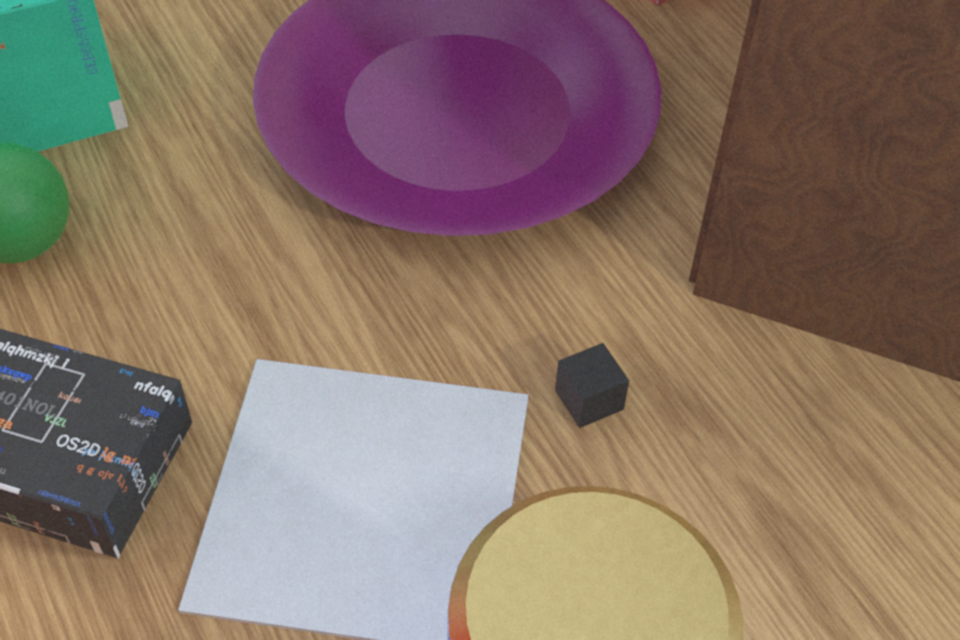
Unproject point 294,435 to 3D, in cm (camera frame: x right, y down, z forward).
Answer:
(-6.5, 4.0, 45.3)

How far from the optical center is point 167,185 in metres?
0.528

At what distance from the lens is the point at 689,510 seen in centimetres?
44.0

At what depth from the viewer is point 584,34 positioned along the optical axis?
22.46 inches

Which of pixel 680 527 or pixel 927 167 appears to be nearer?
pixel 680 527

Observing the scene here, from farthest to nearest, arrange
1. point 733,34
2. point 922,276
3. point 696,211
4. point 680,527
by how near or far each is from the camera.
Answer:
point 733,34 > point 696,211 > point 922,276 > point 680,527

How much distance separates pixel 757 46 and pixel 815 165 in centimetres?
4.9

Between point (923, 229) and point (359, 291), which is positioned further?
point (359, 291)

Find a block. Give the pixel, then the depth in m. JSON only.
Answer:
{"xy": [591, 385], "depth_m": 0.449}

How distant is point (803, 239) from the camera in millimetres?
453

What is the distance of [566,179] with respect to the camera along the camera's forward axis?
0.518m

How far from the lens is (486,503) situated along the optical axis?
0.438 metres

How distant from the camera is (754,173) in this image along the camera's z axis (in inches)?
17.29

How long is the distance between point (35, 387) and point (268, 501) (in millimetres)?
86

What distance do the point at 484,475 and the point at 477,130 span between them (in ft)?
0.547

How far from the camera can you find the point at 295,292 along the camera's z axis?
1.625ft

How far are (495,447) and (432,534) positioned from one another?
0.040 meters

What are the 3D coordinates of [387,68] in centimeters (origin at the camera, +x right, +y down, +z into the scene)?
(-4.1, -11.0, 56.8)
